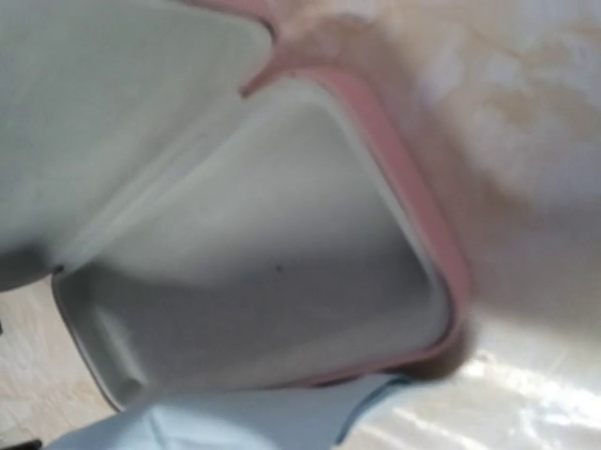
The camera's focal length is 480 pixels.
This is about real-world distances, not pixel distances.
**Distance between pixel column 98, row 350 and pixel column 195, row 204 please**
9.6 centimeters.

**Along the viewing direction, how far away is pixel column 578, row 266?**
9.1 centimeters.

**Guess how far pixel column 410, row 152 is from the lens.**
10.4 centimeters.

**please estimate depth for pixel column 106, row 169**
13.3 centimeters.

**Is the camera more than 20 centimeters away from pixel column 493, row 73? Return a boolean.**
False

**If you measured straight from pixel column 493, row 73 to pixel column 578, row 266 with a ruler, what would you get?**
4.4 centimeters.

**How do pixel column 98, row 350 and pixel column 270, row 346 compare, which is closer to the camera?**
Pixel column 270, row 346.

**Find the distance between pixel column 106, row 169 and pixel column 410, row 152.**
8.5 centimeters.

